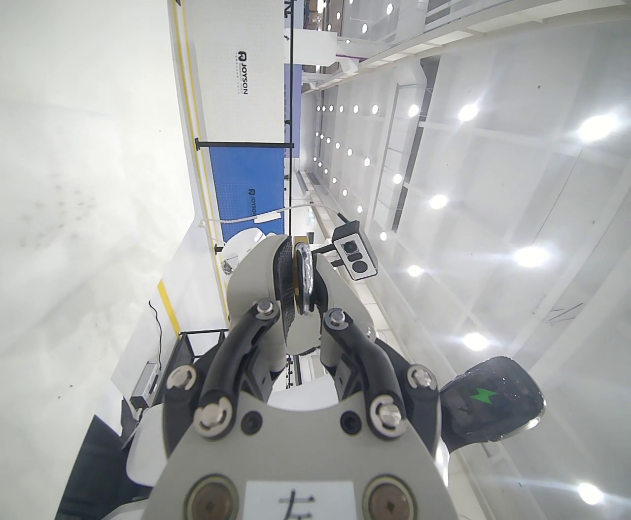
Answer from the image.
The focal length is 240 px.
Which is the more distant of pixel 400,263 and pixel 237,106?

pixel 400,263

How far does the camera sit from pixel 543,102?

3.49 metres

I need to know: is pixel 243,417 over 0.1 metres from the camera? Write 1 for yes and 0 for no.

0

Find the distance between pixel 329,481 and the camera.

0.05 metres

